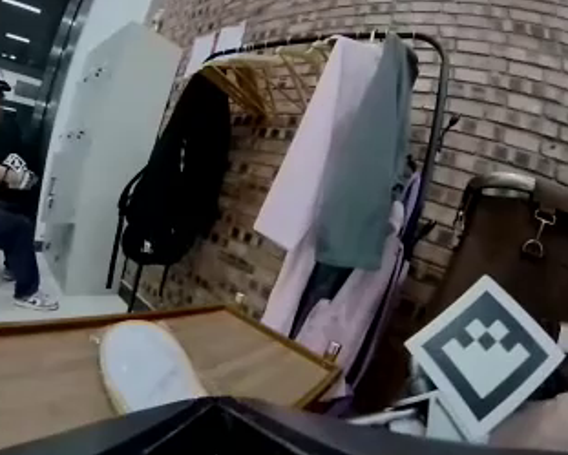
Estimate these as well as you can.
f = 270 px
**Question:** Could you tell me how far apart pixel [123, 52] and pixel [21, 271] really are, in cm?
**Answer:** 145.2 cm.

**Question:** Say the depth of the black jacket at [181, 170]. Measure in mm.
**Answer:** 1012 mm.

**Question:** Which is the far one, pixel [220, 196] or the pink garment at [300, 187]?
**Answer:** Pixel [220, 196].

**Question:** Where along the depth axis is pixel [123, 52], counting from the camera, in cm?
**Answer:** 136.0 cm.

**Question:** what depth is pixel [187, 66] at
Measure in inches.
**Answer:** 64.9 in.

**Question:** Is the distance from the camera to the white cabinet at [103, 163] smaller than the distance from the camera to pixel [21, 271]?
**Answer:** No.

